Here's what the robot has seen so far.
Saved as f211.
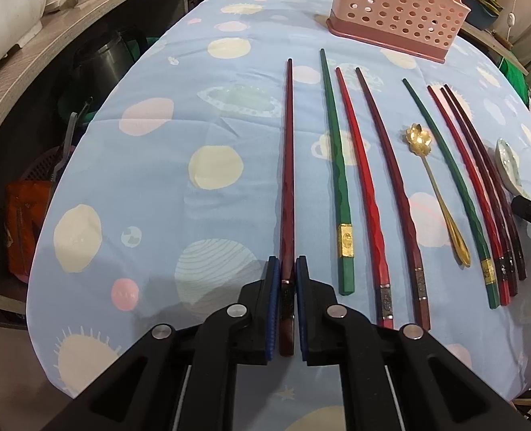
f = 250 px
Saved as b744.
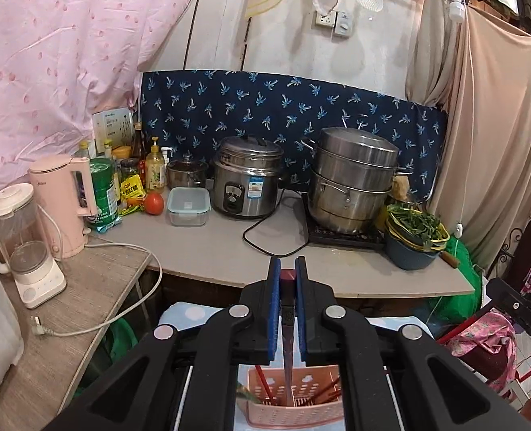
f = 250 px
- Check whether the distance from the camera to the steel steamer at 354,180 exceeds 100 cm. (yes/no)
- No
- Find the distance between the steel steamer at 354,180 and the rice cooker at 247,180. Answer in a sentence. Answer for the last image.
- I'd say 34.1 cm.
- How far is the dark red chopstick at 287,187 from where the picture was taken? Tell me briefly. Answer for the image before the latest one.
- Close to 14.9 cm.
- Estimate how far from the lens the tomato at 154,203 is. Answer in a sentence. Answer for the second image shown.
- It's 80.8 cm away.
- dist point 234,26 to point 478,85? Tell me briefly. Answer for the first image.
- Just about 37.4 cm.
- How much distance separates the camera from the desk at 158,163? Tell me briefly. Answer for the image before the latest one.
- Roughly 15.4 cm.
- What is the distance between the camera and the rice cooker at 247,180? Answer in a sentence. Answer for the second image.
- The camera is 80.8 cm from the rice cooker at 247,180.
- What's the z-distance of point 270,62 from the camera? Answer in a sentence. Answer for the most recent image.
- The depth is 97.3 cm.
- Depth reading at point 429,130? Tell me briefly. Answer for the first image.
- Roughly 17.9 cm from the viewpoint.
